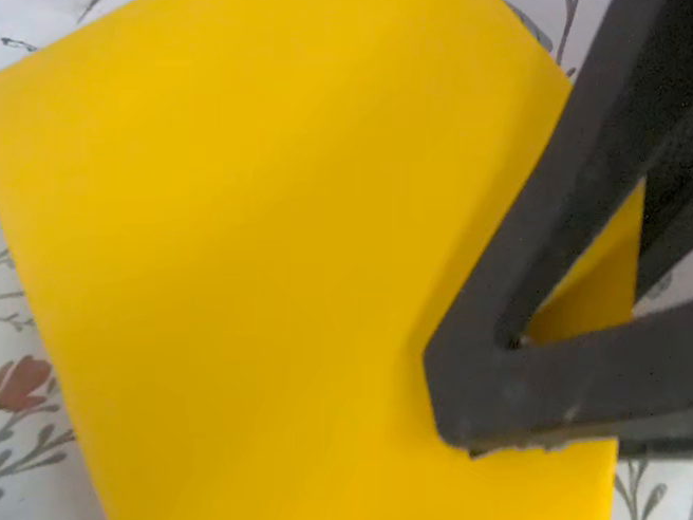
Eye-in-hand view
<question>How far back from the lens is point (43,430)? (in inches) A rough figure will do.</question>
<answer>About 6 in</answer>
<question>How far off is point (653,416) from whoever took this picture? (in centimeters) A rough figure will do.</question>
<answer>About 7 cm</answer>
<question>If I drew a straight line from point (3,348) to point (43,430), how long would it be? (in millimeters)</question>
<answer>About 22 mm</answer>
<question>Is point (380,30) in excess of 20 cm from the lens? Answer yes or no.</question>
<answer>No</answer>
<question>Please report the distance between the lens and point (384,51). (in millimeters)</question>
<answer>About 125 mm</answer>
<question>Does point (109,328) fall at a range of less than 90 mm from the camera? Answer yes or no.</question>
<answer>No</answer>
